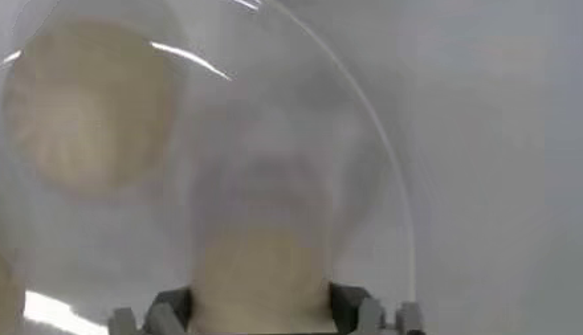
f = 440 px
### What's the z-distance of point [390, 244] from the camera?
about 256 mm

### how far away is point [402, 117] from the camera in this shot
about 265 mm

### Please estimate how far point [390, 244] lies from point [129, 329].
about 156 mm

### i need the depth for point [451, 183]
about 270 mm

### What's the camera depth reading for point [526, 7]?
about 291 mm

